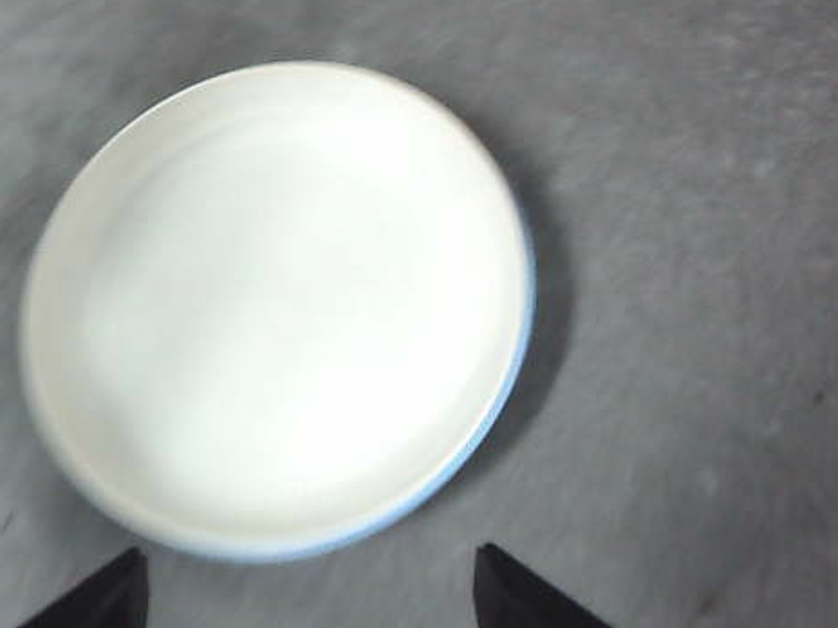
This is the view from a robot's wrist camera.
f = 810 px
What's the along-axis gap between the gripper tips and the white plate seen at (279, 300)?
0.227m.

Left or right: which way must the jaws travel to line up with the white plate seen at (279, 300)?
Left.

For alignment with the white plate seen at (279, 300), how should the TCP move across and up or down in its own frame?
0.012m left, 0.021m down.

